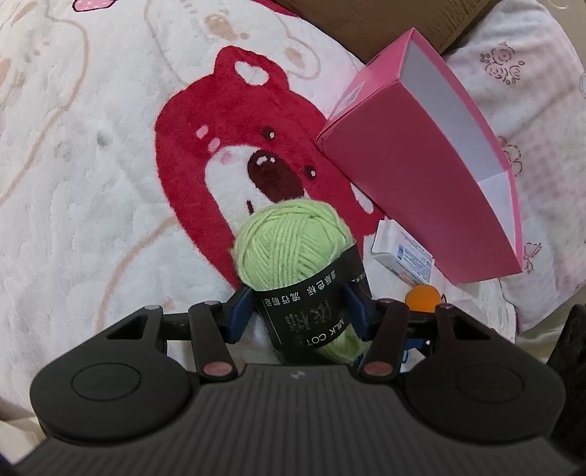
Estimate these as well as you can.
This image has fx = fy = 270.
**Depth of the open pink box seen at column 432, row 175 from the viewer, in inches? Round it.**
9 in.

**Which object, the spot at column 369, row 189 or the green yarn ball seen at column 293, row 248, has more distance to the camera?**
The spot at column 369, row 189.

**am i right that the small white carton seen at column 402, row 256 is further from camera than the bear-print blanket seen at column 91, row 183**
Yes.

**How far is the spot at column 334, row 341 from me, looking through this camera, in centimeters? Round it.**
14 cm.

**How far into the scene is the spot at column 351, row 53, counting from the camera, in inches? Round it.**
14 in.

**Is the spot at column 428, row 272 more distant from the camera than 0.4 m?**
No.

